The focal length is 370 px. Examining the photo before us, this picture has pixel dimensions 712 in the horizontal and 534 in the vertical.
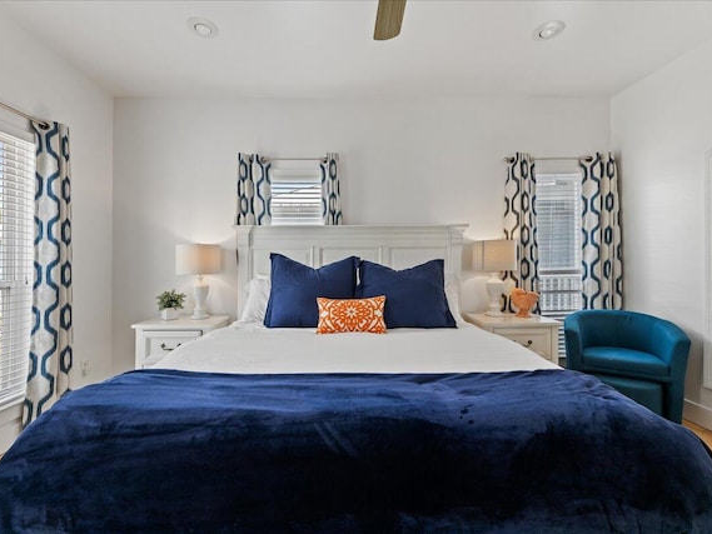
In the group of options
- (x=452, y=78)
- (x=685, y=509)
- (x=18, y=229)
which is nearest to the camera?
(x=685, y=509)

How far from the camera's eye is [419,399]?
1166mm

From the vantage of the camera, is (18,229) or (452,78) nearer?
(18,229)

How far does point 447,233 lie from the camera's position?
10.7ft

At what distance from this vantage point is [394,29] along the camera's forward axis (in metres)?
1.66

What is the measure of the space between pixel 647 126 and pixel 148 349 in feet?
14.5

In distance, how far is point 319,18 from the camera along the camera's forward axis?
90.4 inches

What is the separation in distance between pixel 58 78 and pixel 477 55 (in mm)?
3075

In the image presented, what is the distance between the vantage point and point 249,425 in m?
1.05

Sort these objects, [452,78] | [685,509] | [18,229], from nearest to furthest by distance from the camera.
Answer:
[685,509], [18,229], [452,78]

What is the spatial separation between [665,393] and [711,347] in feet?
1.58

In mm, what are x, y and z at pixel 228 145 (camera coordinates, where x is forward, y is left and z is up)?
(3383, 1160, 1102)

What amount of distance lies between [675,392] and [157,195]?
4.30 meters

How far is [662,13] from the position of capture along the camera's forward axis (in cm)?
229

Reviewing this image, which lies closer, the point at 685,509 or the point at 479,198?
the point at 685,509

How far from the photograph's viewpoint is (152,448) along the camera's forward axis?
1.01 m

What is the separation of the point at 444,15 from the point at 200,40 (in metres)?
1.61

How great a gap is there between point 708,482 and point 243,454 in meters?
1.26

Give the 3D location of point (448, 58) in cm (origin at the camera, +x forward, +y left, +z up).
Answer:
(275, -68, 154)

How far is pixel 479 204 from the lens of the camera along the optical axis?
3440 mm

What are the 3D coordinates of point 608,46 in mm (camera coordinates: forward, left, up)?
(2646, -1785, 1556)

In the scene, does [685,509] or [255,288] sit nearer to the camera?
[685,509]

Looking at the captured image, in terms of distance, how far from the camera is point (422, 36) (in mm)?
2485
